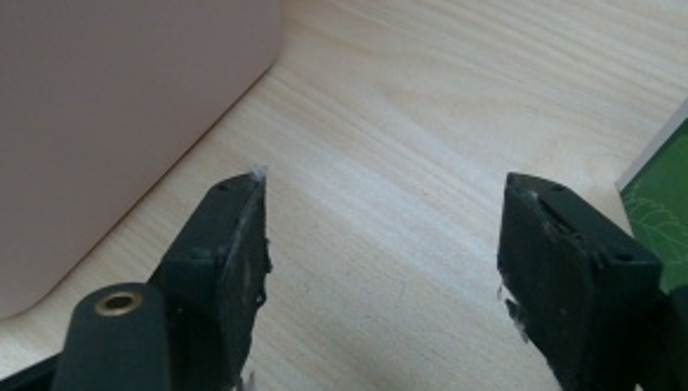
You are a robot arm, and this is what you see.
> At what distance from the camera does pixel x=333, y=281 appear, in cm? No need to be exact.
16 cm.
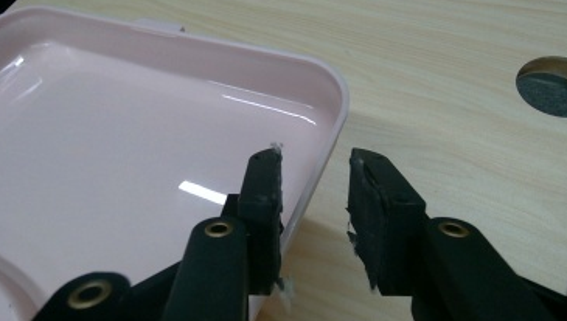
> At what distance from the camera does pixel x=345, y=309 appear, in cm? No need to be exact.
19 cm.
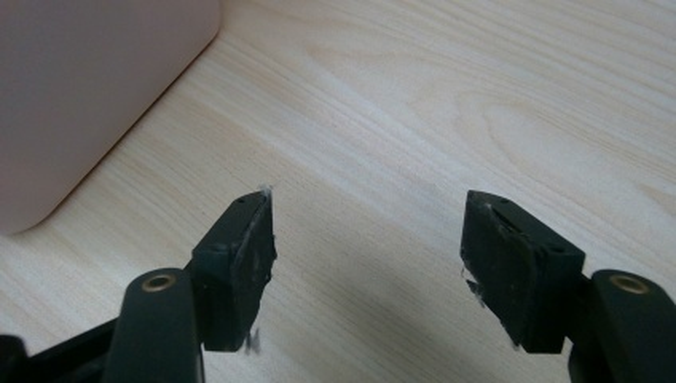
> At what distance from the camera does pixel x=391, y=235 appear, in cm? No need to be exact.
14 cm.
